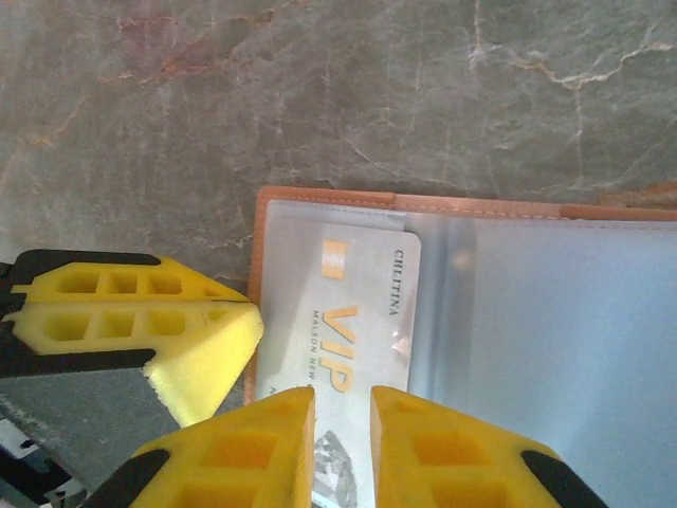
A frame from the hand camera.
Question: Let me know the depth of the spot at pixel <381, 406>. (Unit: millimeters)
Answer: approx. 79 mm

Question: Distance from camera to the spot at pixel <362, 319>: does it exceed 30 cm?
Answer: no

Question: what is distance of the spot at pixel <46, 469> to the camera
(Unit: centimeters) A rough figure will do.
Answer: approx. 12 cm

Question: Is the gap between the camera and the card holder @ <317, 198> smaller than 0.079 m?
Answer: no

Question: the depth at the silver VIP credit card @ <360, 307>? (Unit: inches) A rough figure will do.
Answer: approx. 5 in

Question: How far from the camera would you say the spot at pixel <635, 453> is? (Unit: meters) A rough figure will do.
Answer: approx. 0.09 m

